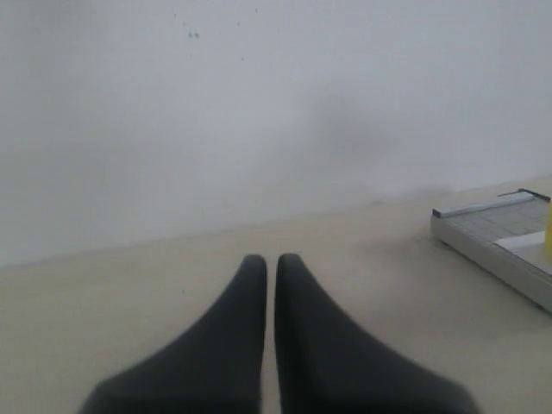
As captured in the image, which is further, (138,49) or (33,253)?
(33,253)

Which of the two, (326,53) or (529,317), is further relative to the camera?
(326,53)

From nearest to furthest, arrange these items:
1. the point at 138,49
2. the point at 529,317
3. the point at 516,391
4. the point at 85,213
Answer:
the point at 516,391 → the point at 529,317 → the point at 138,49 → the point at 85,213

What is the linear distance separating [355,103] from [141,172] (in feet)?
1.174

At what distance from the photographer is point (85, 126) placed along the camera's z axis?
596mm

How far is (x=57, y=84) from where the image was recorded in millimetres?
570

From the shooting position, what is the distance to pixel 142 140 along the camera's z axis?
0.621 meters

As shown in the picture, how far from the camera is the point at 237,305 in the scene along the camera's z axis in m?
0.091

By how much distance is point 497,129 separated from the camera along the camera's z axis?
0.764 metres

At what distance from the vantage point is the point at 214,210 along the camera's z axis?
2.249ft

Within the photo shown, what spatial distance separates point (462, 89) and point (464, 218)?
25.1 centimetres

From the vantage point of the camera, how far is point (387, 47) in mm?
660

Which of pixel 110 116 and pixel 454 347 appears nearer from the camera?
pixel 454 347

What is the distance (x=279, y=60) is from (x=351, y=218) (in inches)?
11.39

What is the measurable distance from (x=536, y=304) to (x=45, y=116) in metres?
0.657

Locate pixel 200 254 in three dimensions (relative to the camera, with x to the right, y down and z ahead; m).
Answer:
(-0.107, 0.103, 0.642)

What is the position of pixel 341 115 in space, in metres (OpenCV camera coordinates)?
(0.118, -0.120, 0.682)

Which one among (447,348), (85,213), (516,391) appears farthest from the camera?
(85,213)

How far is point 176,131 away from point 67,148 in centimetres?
15.4

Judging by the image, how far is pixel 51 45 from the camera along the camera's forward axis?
553mm

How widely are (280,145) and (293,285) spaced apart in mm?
581

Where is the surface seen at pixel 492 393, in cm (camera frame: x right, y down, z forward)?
(19.0, 17.5, 35.8)

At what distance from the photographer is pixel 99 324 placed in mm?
499
